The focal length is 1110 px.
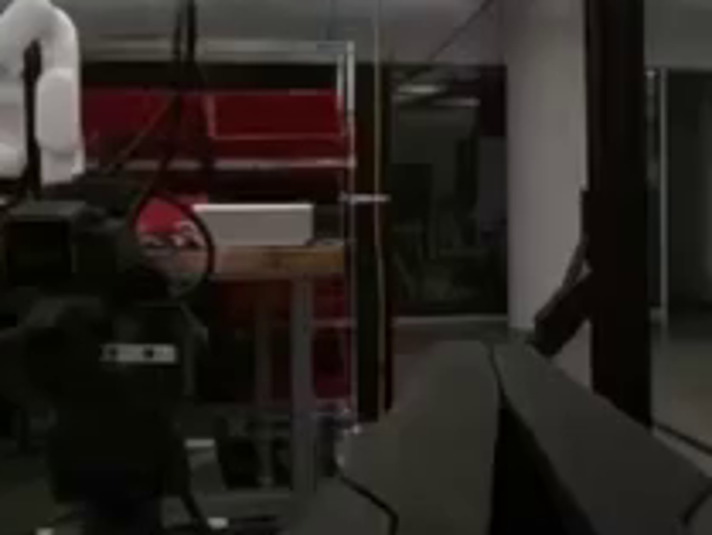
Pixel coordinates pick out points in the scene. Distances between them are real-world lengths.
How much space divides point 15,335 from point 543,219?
3999 millimetres

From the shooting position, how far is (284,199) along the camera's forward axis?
3.414 metres

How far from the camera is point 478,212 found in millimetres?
4495

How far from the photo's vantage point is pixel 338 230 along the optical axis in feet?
11.044

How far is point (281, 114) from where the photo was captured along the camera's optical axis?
11.424 feet

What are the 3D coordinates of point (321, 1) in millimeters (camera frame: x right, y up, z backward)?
(-135, 1098, -4517)

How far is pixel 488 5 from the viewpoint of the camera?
4500 mm

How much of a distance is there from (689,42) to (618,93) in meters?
3.972

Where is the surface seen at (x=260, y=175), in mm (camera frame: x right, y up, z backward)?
(-286, 284, -3388)

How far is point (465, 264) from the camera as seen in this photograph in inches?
176.32

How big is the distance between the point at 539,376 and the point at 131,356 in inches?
21.20

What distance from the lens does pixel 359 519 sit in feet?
0.229

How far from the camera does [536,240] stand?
14.586 ft

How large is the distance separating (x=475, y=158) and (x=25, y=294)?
13.047 ft

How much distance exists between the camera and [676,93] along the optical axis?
14.726 feet

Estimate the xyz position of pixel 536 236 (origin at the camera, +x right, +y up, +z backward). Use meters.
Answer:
(0.736, 0.127, -4.447)

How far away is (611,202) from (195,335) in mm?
294

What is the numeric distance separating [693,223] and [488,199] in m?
0.849
